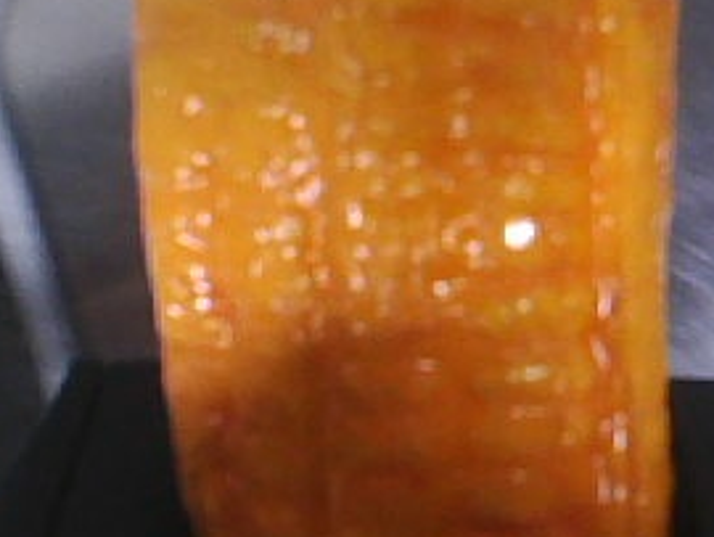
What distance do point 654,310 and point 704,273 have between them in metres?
0.084

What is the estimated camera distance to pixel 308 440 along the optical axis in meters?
0.092

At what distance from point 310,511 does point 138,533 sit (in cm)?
1.2

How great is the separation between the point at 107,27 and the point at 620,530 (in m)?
0.114

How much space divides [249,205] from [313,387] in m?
0.013

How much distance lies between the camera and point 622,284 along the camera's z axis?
0.092m

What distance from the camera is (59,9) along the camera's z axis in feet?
0.587

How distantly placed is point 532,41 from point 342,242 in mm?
19

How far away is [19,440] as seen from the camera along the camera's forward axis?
0.202 m

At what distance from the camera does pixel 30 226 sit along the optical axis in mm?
178

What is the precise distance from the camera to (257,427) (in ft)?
0.305

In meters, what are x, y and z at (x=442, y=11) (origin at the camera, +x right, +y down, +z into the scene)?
(0.006, -0.018, 0.088)

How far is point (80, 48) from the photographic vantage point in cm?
17.9

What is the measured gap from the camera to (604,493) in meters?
0.092

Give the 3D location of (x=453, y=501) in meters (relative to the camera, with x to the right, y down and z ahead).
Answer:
(0.007, 0.016, 0.090)

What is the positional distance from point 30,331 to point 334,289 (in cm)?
12.4

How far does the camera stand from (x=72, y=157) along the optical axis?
178mm

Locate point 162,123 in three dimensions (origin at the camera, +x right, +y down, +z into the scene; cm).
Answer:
(-1.4, -1.0, 9.3)
